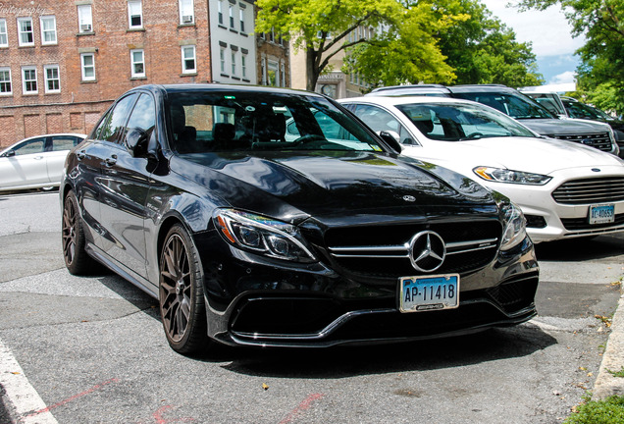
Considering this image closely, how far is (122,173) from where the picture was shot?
5.42 metres

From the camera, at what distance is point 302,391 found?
3717 millimetres

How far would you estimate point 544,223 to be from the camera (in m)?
7.40

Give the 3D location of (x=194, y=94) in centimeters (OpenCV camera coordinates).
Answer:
(-83, -83, 546)

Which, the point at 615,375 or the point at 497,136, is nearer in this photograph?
the point at 615,375

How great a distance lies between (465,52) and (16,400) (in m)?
60.8

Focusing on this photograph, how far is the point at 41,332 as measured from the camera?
489cm

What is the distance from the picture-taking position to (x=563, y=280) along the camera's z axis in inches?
260

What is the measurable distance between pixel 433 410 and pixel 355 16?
33.3 m

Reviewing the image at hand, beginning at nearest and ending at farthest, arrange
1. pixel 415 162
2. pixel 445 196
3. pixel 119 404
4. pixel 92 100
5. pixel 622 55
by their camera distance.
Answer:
pixel 119 404
pixel 445 196
pixel 415 162
pixel 622 55
pixel 92 100

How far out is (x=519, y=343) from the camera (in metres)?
4.56

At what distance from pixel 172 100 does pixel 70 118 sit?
45551 mm

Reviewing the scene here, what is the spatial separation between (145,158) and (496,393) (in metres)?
2.74

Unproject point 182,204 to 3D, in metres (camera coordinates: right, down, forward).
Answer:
(-0.71, -0.04, 4.26)

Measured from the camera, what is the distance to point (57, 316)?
5324 millimetres

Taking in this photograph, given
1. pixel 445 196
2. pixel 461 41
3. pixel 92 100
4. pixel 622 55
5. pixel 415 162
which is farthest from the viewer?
pixel 461 41

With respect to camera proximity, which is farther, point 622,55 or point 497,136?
point 622,55

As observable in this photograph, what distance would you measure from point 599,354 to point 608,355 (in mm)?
237

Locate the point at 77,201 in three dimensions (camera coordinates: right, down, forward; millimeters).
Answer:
(-2011, -88, 6617)

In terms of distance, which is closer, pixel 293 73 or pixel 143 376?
pixel 143 376

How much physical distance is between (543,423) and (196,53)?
4451 centimetres

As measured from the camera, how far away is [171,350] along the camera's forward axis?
442cm

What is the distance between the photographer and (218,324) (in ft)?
12.7
